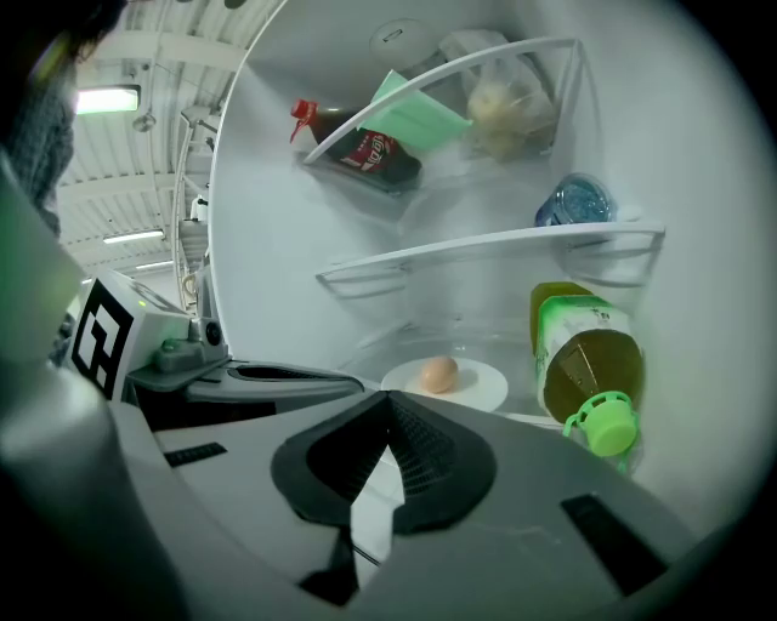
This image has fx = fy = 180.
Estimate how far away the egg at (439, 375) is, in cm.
20.5
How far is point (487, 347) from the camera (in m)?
0.380
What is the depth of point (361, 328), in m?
0.367
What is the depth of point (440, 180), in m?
0.385
